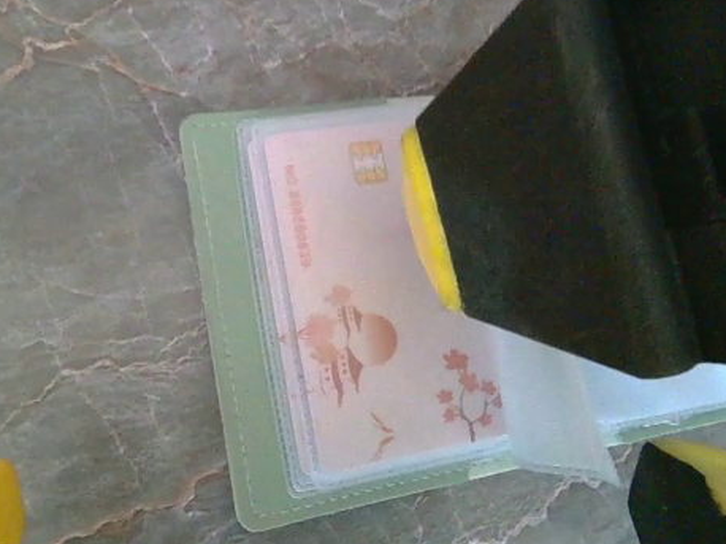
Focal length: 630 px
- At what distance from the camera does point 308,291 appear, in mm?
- Close to 164 mm.
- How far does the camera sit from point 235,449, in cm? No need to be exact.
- Roughly 15 cm.
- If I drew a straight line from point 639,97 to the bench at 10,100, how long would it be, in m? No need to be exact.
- approx 0.15 m
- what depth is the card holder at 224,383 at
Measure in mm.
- Maybe 157 mm.
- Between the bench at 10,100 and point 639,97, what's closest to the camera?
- Point 639,97 is closer.
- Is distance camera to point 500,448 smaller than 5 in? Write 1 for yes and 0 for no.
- 0
